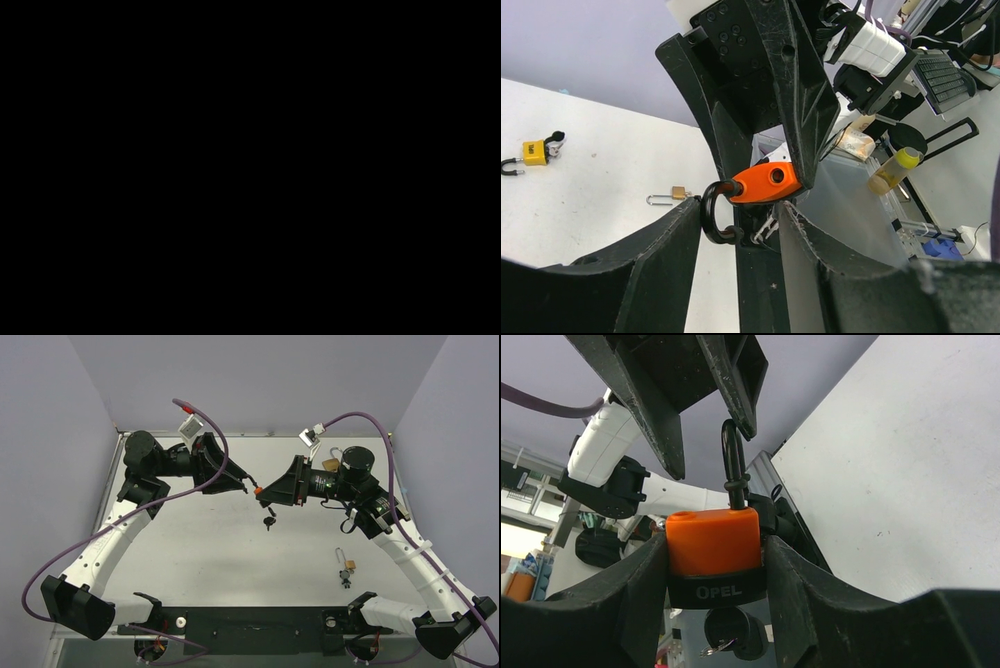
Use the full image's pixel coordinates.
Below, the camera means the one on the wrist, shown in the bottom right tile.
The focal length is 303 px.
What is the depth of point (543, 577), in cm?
246.4
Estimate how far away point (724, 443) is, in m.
0.138
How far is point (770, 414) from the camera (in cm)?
78.3
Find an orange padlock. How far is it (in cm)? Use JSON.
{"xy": [712, 540], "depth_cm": 13.1}
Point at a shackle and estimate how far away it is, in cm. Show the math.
Location: (731, 453)
Endpoints: (732, 419), (738, 509)
Apparent span = sqrt((738 - 732)**2 + (509 - 419)**2) = 90 px
True span ~ 4.2 cm
Distance = focal length * true span / apparent span = 303 * 4.2 / 90 = 14.1 cm
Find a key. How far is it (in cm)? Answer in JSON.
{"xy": [714, 586], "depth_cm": 13.0}
